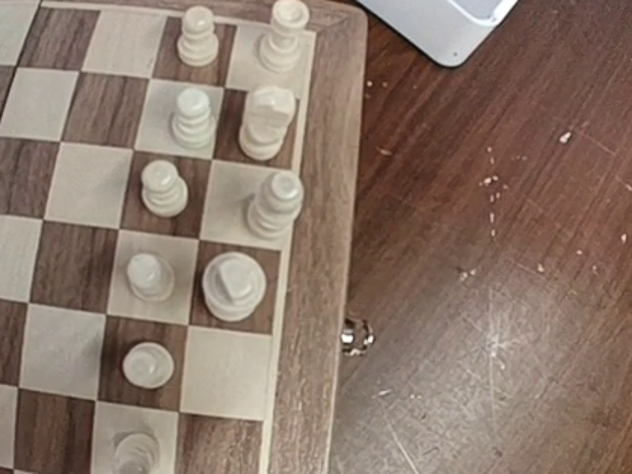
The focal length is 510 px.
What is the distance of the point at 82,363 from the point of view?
0.160 metres

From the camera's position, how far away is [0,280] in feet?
0.523

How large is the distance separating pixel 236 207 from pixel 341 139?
0.163ft

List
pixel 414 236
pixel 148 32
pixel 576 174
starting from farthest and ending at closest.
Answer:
pixel 576 174, pixel 414 236, pixel 148 32

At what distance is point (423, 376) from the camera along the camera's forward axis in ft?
0.685

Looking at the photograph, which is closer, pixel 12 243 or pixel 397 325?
pixel 12 243

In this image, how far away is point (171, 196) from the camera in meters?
0.164

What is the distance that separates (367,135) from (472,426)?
139mm

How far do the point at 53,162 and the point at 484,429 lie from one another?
8.36 inches

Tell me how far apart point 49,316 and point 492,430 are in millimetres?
191

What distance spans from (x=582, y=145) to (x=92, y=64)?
24.7cm

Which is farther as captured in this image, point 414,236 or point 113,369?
point 414,236

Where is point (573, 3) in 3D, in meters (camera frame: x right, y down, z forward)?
(0.166, -0.153, 0.278)

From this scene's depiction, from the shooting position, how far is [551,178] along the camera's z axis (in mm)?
243

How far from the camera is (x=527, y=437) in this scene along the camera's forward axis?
0.212m

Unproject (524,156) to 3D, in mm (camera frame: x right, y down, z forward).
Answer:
(106, -42, 242)

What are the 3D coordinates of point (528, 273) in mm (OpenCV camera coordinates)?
(102, 17, 229)

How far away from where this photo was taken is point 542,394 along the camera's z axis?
218mm

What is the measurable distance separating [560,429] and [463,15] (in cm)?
19.9

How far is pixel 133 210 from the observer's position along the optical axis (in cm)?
17.5

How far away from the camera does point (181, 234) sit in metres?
0.177

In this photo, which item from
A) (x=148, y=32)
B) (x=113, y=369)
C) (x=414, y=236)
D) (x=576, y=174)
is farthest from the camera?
(x=576, y=174)

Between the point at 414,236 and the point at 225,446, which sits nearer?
the point at 225,446
